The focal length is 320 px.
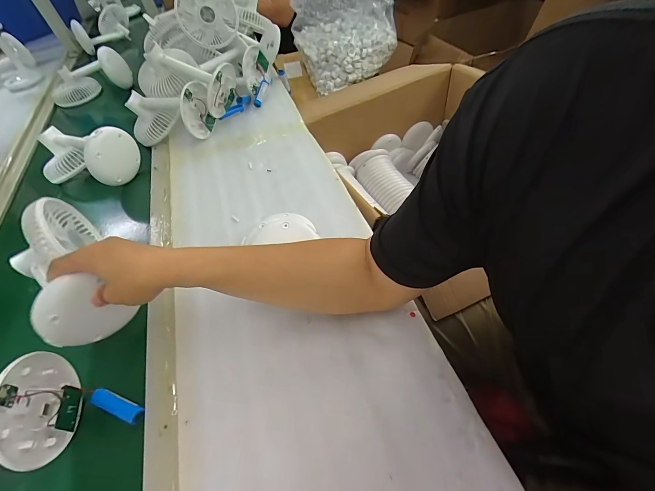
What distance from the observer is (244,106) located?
0.78m

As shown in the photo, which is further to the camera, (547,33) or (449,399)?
(449,399)

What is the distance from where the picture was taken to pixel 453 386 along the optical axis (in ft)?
1.11

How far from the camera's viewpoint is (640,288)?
16.0 centimetres

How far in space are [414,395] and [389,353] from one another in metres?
0.05

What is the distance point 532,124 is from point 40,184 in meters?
0.86

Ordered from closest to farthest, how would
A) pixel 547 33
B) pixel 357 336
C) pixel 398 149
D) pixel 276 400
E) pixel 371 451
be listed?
pixel 547 33 → pixel 371 451 → pixel 276 400 → pixel 357 336 → pixel 398 149

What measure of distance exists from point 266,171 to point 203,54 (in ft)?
1.34

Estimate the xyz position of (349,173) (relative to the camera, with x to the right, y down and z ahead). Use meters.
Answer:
(0.058, -0.192, 0.845)

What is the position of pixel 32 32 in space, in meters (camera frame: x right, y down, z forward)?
(-1.157, -0.837, 1.247)

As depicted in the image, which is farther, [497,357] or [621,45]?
[497,357]

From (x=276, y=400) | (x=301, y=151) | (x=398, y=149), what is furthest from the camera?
(x=398, y=149)

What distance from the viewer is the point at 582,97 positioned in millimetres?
158

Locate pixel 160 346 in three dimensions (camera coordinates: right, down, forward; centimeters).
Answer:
(-21.7, 13.1, 41.2)

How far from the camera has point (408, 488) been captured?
286 mm

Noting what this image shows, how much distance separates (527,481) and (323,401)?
316 millimetres

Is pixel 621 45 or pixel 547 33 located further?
pixel 547 33

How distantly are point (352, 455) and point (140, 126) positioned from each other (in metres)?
0.76

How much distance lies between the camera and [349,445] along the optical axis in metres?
0.31

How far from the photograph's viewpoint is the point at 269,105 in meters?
0.76

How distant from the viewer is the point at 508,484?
0.939 feet

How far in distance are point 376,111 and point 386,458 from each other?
0.76 meters

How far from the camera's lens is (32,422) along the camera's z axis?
33.0cm
